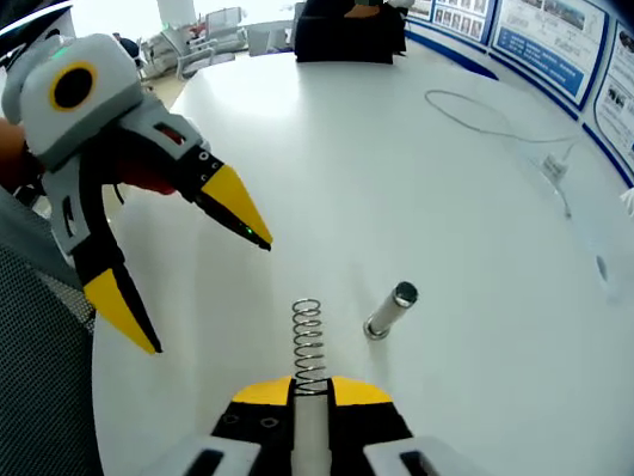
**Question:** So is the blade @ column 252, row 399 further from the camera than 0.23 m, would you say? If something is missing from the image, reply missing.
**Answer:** missing

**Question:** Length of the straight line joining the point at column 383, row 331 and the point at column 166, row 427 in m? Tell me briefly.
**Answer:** Just about 0.155 m.

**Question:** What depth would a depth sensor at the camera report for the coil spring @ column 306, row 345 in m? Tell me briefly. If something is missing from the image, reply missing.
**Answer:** The camera is 0.143 m from the coil spring @ column 306, row 345.

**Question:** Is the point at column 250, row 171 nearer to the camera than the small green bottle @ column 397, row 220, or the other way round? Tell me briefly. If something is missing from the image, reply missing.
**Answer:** missing

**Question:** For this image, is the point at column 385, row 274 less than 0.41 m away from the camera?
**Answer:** yes

